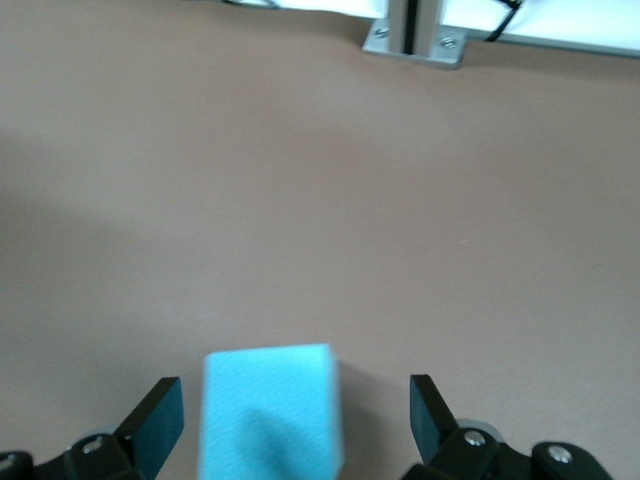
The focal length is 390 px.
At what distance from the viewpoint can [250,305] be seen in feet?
0.86

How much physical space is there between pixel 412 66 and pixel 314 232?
6.77 inches

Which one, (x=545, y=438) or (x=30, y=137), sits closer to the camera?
(x=545, y=438)

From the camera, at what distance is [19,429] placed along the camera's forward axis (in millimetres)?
249

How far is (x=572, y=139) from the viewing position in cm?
28.1

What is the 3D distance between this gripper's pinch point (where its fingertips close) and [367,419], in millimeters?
85

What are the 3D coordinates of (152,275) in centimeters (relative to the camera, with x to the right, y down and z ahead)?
(-12.4, 2.5, 28.1)

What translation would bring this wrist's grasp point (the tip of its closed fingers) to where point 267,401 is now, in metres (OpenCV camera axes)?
(-0.015, 0.014, 0.015)

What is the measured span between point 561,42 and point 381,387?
1.030ft

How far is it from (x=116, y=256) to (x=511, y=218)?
0.945 ft

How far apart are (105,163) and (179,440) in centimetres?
23.4

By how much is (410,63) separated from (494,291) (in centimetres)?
20.5

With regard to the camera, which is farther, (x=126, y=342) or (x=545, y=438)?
(x=126, y=342)

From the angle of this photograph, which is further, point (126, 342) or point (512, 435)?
point (126, 342)

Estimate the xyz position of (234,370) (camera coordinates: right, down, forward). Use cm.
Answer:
(-4.2, 6.2, 18.6)

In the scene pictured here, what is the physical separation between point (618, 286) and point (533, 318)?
0.186 ft

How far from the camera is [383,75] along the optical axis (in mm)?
328

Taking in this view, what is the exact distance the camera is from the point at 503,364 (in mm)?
228

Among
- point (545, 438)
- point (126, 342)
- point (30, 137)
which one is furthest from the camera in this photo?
point (30, 137)

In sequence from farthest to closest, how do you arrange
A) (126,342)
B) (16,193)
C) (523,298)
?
1. (16,193)
2. (126,342)
3. (523,298)

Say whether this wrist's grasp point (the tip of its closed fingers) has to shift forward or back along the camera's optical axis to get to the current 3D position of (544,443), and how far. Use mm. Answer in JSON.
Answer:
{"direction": "back", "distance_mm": 62}

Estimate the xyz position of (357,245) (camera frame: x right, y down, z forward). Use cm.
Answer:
(2.4, 0.3, 26.9)

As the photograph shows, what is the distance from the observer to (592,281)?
24.0 cm

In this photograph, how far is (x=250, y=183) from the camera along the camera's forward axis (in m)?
0.30

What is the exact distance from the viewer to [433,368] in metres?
0.23

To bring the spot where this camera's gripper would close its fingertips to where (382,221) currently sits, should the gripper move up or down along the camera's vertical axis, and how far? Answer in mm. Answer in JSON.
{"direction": "up", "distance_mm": 74}

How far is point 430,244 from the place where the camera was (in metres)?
0.26
